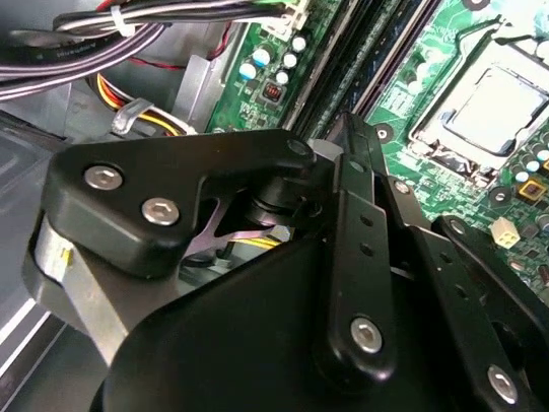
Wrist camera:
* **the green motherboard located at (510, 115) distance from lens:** 18.8 centimetres.
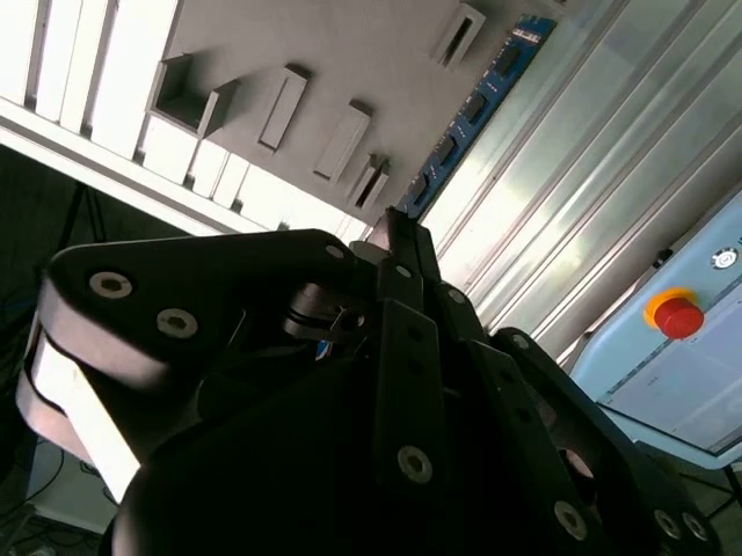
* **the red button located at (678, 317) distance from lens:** 31.9 centimetres.
